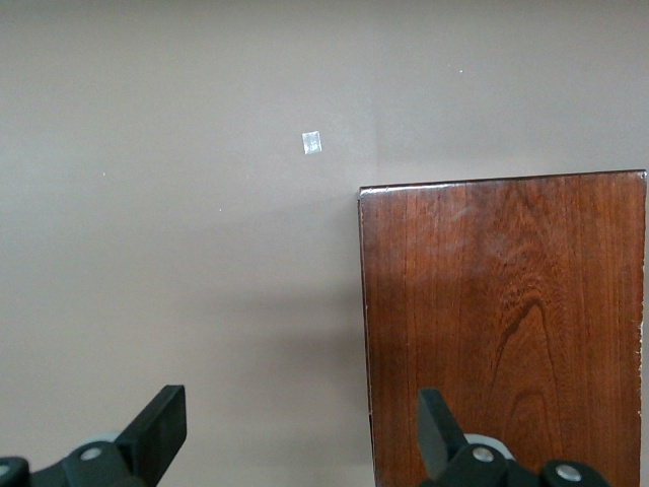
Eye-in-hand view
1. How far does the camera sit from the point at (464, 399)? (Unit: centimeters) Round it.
It's 38 centimeters away.
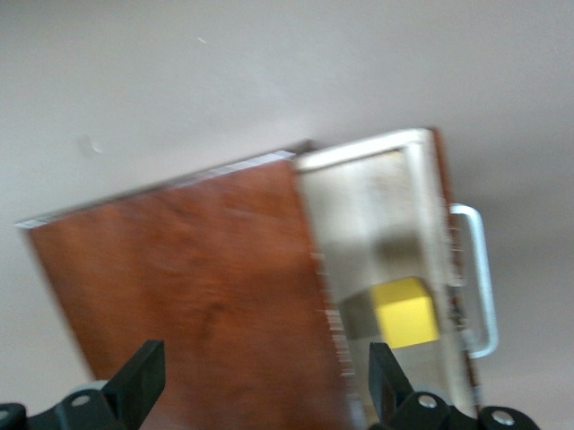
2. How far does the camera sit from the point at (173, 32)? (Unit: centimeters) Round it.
It's 45 centimeters away.
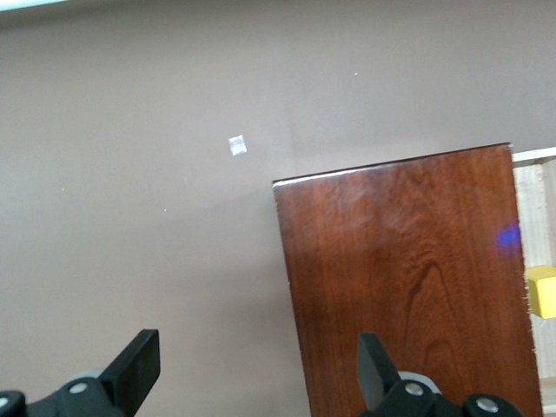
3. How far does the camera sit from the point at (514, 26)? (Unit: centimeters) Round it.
It's 54 centimeters away.
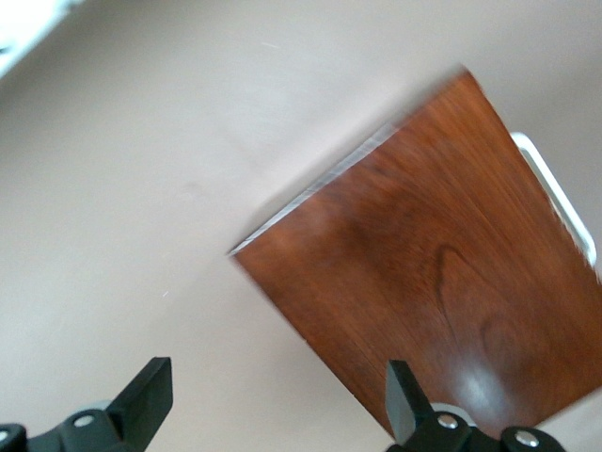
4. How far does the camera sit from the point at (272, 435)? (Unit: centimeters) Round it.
It's 63 centimeters away.
